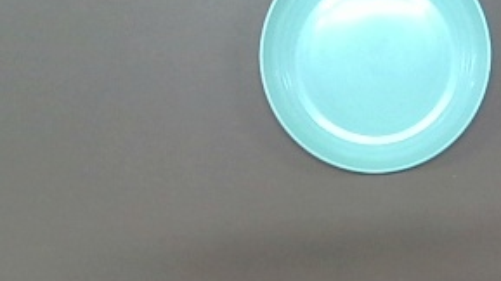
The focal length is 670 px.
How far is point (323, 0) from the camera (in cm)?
58.3
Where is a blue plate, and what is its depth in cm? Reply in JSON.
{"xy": [375, 32], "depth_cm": 59.0}
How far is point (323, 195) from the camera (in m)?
0.619
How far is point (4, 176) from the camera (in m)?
0.611
